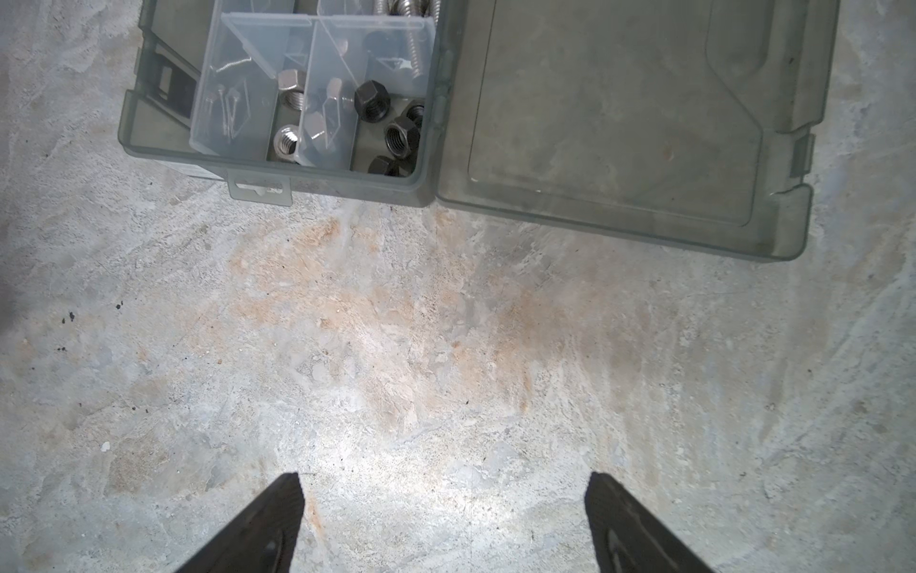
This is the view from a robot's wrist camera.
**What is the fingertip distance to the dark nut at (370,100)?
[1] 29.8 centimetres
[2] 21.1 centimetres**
[2] 21.1 centimetres

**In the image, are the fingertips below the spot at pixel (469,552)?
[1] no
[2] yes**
[1] no

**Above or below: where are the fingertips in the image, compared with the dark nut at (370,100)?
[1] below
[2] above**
[1] below

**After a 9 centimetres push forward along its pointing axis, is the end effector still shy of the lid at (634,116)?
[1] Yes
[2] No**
[1] Yes

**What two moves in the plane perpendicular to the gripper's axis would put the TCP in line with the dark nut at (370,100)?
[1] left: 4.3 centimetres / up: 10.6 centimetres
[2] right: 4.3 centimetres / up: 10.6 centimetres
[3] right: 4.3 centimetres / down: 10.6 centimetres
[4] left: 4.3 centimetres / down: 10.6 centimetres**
[1] left: 4.3 centimetres / up: 10.6 centimetres

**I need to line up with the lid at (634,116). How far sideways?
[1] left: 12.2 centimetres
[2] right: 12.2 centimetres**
[2] right: 12.2 centimetres

